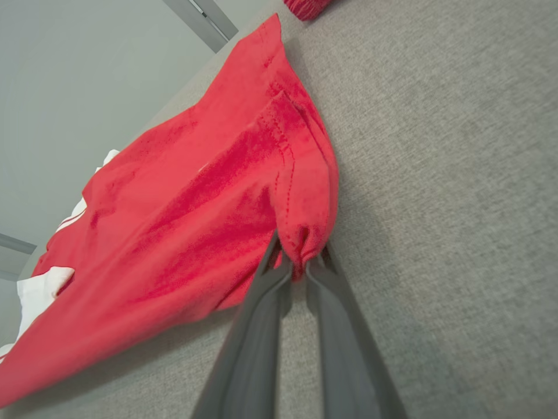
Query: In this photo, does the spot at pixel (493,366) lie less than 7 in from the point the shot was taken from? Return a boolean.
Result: true
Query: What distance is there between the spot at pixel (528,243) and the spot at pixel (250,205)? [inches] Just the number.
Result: 4.1
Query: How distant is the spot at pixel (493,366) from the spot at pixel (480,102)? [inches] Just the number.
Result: 3.5
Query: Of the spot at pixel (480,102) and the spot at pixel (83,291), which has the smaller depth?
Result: spot at pixel (480,102)
